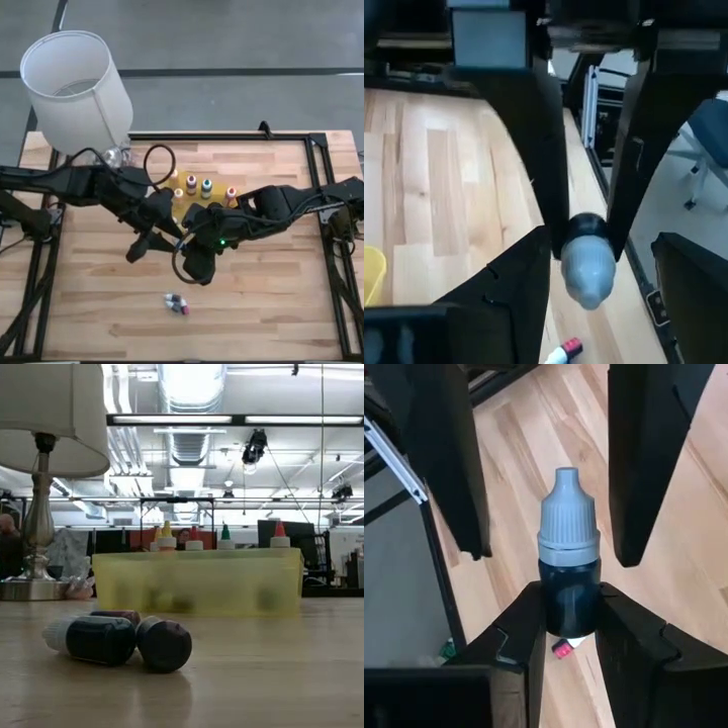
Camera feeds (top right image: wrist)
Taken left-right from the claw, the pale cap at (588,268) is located 0.7 centimetres left.
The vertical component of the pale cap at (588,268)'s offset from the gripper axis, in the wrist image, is 0.1 centimetres down.
